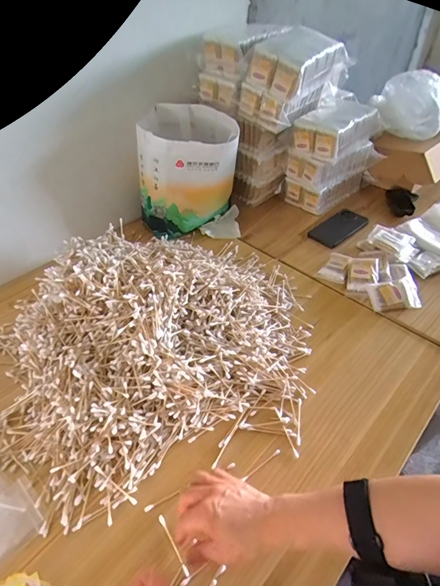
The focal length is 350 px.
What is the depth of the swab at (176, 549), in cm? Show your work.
Opposite edges: (159, 515), (188, 577)
True size ≈ 8.7 cm
Size in the image = √((188 - 159)² + (577 - 515)²) = 68 px
Distance from the camera = focal length · true size / size in the image = 350 · 8.7 / 68 = 44.8 cm
